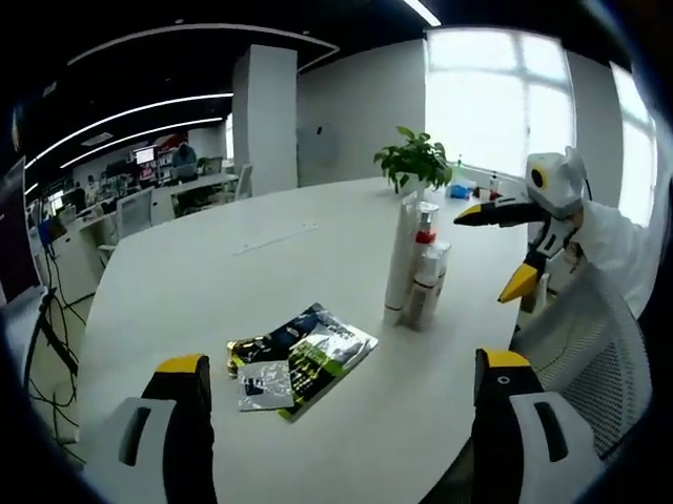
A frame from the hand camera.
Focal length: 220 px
Q: distance between point (212, 392) and point (290, 72)? Answer in centimeters. Number only.
355.0
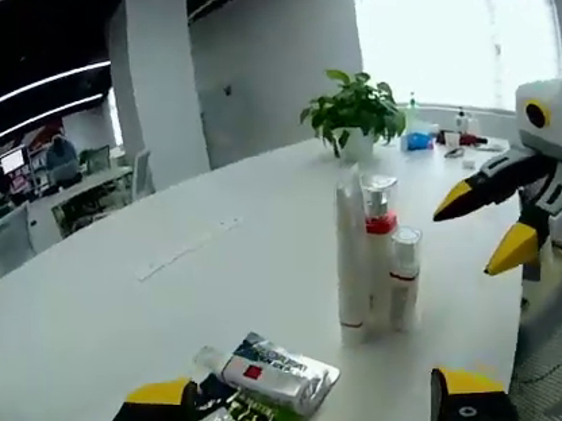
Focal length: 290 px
Q: distance between point (507, 215) and point (338, 2)? Answer in centimeters. Number only.
260.8
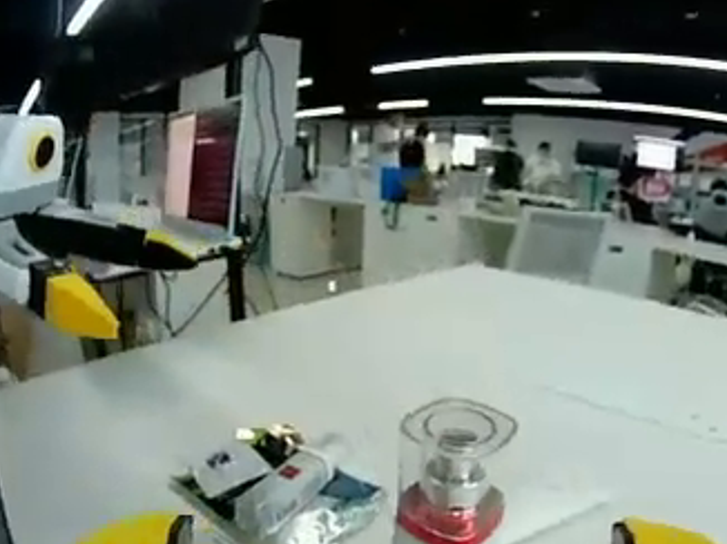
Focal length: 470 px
Q: distance between point (337, 117) and point (311, 364)? Answer in centimeters. Number only.
546.4
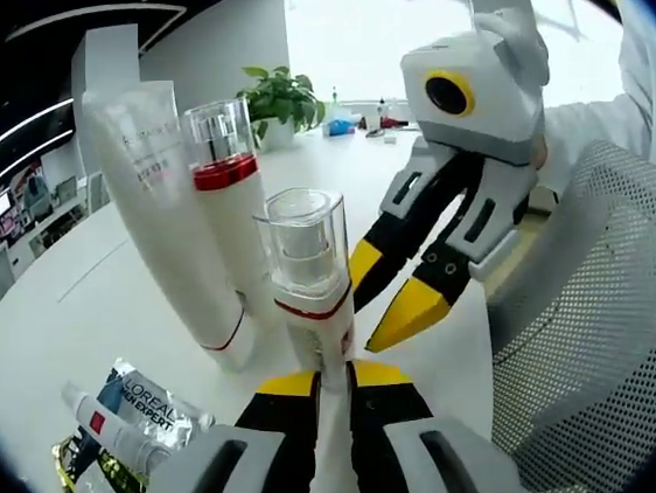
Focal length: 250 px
Q: distance between point (365, 248) and point (385, 320)? Answer in centimeters. Number only.
4.5
